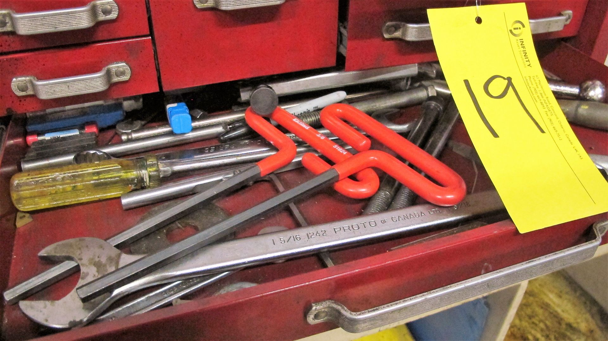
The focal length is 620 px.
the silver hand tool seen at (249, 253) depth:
41.4 centimeters
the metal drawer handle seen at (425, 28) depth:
50.0 centimeters
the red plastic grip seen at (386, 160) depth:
47.3 centimeters
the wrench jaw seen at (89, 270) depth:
40.6 centimeters
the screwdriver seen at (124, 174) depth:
47.9 centimeters
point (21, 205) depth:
45.8 centimeters
